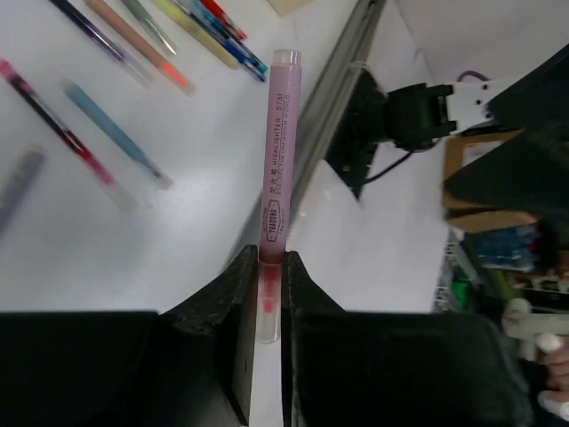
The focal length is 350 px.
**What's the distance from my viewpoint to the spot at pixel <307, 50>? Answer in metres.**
0.494 m

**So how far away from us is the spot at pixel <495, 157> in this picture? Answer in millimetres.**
190 mm

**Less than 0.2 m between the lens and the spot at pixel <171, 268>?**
No

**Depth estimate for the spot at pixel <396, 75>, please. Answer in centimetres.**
66.3 cm

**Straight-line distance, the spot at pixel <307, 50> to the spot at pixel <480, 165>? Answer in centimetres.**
37.6 cm

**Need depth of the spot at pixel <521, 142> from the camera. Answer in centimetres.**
18.7 cm

